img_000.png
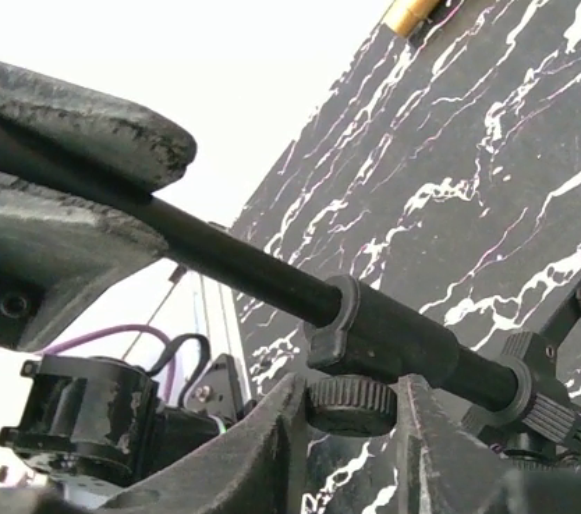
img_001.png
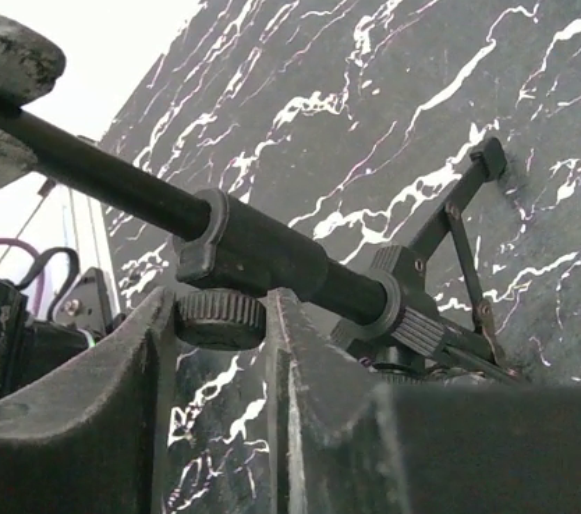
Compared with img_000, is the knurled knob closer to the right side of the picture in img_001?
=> no
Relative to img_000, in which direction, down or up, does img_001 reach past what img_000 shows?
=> down
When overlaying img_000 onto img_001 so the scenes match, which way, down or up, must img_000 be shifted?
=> up
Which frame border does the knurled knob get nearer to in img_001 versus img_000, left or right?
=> left
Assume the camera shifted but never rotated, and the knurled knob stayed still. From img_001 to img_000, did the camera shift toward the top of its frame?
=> yes
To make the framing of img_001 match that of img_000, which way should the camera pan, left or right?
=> left
